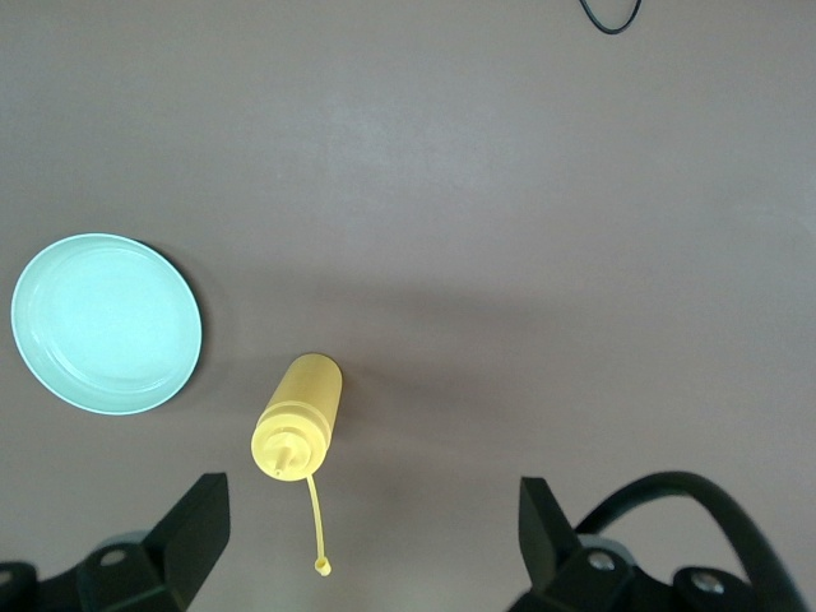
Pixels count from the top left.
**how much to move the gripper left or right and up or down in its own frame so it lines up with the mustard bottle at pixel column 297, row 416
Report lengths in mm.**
81 mm left, 59 mm down.

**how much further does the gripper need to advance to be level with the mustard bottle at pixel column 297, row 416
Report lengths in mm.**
243 mm.

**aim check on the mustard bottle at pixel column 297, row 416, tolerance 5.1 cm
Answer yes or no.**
No.

